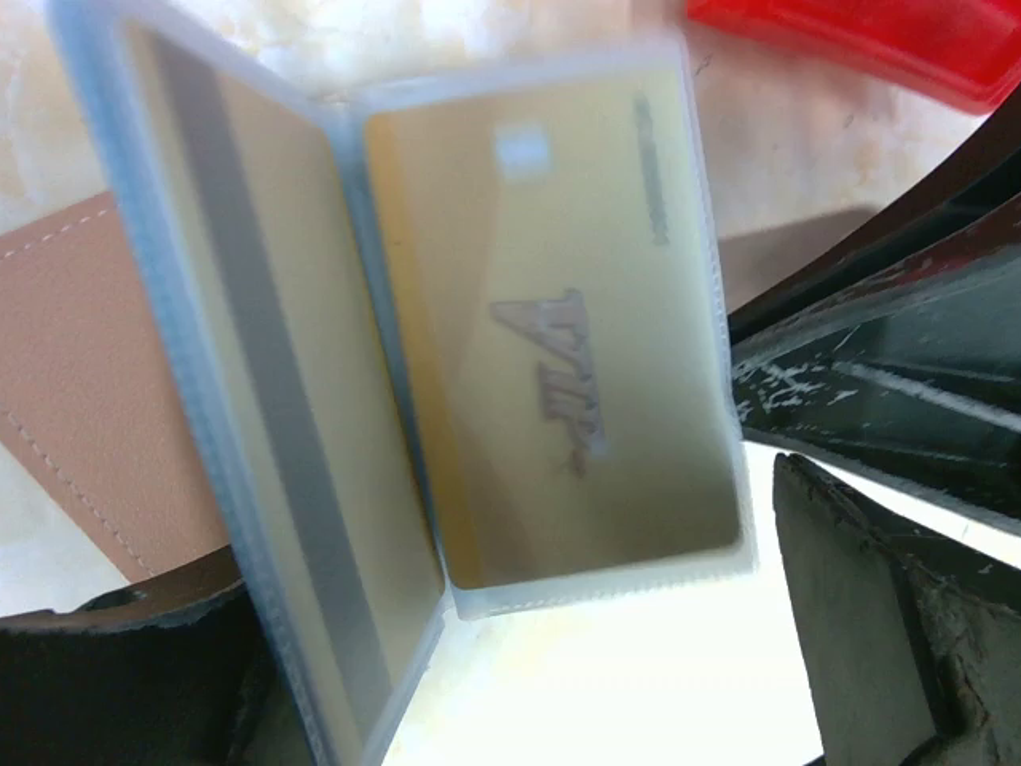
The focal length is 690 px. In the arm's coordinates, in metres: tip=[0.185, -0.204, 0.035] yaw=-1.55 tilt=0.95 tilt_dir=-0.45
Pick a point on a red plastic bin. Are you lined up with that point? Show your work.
Red plastic bin: pixel (959, 48)
Spot straight below the gripper: (596, 472)
Offset right in the picture ≈ 0.107 m
Offset up in the picture ≈ 0.109 m
Picture right, in the arm's axes = (cos(yaw), sin(yaw)) = (cos(-1.55), sin(-1.55)) = (0.021, -1.000)
Picture up, in the arm's axes = (-sin(yaw), cos(yaw)) = (1.000, 0.021)
Move = offset right × picture right + offset up × picture up = 0.107 × (0.021, -1.000) + 0.109 × (1.000, 0.021) = (0.111, -0.105) m
New position = tip + move = (0.185, -0.204) + (0.111, -0.105) = (0.296, -0.309) m
Distance to move = √(0.111² + (-0.105)²) = 0.153 m
Lined up (within 0.02 m)? 0.153 ≥ 0.02, so no
